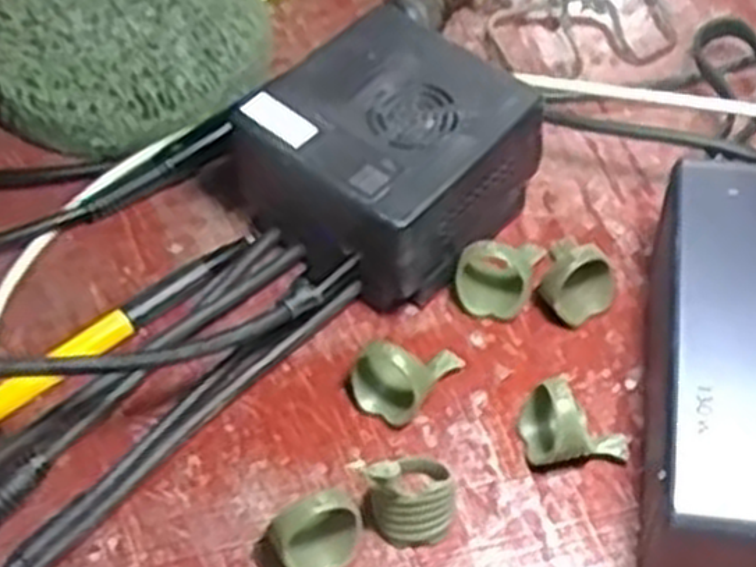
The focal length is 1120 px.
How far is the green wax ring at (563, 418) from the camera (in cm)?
34.3
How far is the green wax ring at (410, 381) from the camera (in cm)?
35.2
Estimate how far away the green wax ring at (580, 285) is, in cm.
37.4
